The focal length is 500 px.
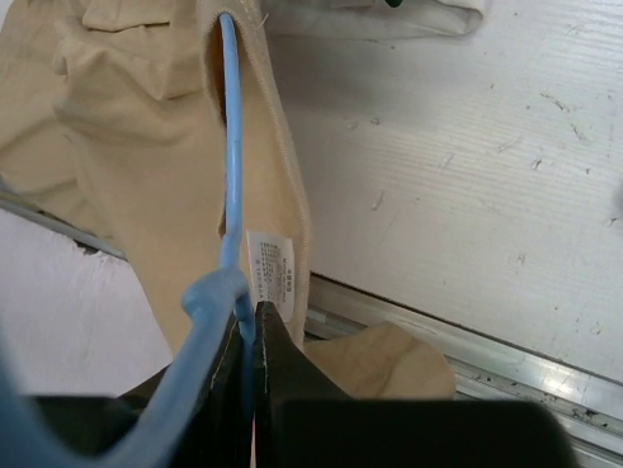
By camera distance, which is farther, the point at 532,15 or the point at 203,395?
the point at 532,15

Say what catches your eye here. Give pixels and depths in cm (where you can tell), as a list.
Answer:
- t-shirt (111, 88): 32.0 cm
- metal rail (477, 353): 30.8 cm
- thin light-blue hanger (234, 137)

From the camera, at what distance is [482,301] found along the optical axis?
30.8 cm

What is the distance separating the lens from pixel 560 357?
294 mm

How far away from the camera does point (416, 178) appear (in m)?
0.322

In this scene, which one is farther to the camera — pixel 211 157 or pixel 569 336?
pixel 211 157

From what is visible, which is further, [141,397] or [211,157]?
[211,157]

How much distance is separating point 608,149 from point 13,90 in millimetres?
452

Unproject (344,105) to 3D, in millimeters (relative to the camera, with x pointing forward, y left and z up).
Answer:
(337, -21, 85)

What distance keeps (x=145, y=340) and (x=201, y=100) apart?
185mm

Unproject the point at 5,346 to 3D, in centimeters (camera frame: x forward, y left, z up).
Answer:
(41.2, 26.9, -9.9)

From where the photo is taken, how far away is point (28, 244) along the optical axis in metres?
0.407

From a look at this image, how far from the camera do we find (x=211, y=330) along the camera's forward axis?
114 mm

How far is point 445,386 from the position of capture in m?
0.305

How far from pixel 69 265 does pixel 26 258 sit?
48mm

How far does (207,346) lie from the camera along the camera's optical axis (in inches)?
4.07

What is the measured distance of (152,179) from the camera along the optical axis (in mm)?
331

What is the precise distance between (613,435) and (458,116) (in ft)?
0.993
